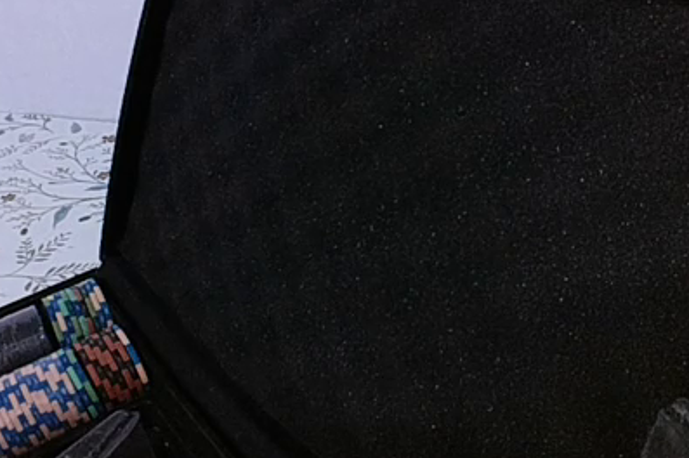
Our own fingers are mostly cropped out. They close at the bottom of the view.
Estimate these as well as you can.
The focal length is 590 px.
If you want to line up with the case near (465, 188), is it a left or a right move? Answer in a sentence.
To grasp the case near (465, 188), the jaws have to slide right.
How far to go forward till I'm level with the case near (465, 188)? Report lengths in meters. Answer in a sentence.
Along where the gripper points, the separation between its tips and the case near (465, 188) is 0.08 metres.
